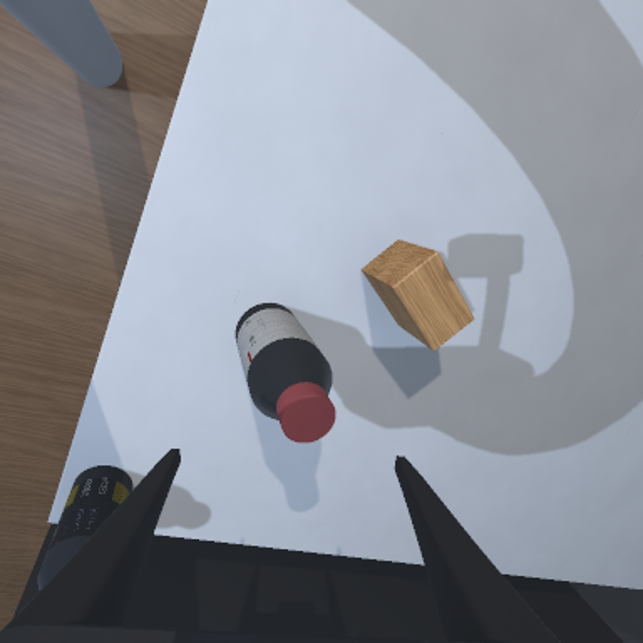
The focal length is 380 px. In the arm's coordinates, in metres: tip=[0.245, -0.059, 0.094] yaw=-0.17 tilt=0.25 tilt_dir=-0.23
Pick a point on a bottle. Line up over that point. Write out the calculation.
Bottle: pixel (285, 372)
Where the gripper would land: (239, 316)
Gap right in the picture ~ 0.015 m
Gap up in the picture ~ 0.001 m
Picture right, in the arm's axes = (cos(yaw), sin(yaw)) = (cos(-0.17), sin(-0.17)) = (0.986, -0.169)
Picture up, in the arm's axes = (-sin(yaw), cos(yaw)) = (0.169, 0.986)
Move = gap right * picture right + gap up * picture up = 0.015 * (0.986, -0.169) + 0.001 * (0.169, 0.986) = (0.015, -0.002) m
New position = tip + move = (0.245, -0.059) + (0.015, -0.002) = (0.260, -0.061) m
Length of the move = sqrt(0.015**2 + (-0.002)**2) = 0.015 m
Lined up before the move (within 0.02 m)? 0.015 < 0.02, so yes
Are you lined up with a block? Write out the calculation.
Block: pixel (419, 292)
Where the gripper would land: (239, 316)
Gap right in the picture ~ 0.120 m
Gap up in the picture ~ 0.031 m
Picture right, in the arm's axes = (cos(yaw), sin(yaw)) = (cos(-0.17), sin(-0.17)) = (0.986, -0.169)
Picture up, in the arm's axes = (-sin(yaw), cos(yaw)) = (0.169, 0.986)
Move = gap right * picture right + gap up * picture up = 0.120 * (0.986, -0.169) + 0.031 * (0.169, 0.986) = (0.124, 0.010) m
New position = tip + move = (0.245, -0.059) + (0.124, 0.010) = (0.369, -0.049) m
Length of the move = sqrt(0.124**2 + 0.010**2) = 0.124 m
Lined up (within 0.02 m)? 0.124 >= 0.02, so no
